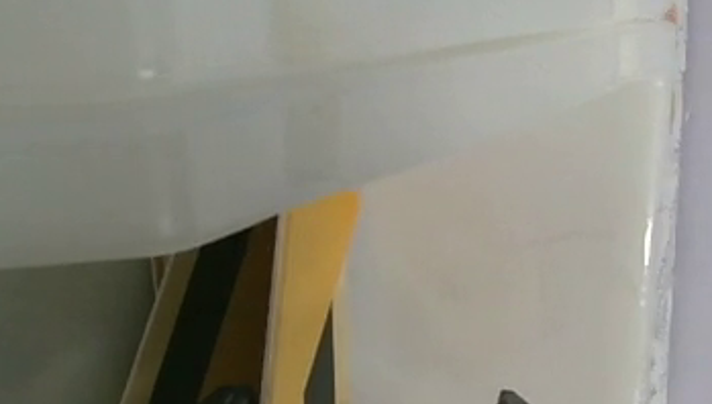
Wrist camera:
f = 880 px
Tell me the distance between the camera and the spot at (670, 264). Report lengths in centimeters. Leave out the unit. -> 54.8
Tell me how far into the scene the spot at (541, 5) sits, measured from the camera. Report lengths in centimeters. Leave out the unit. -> 12.3
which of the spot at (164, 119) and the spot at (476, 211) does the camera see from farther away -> spot at (476, 211)
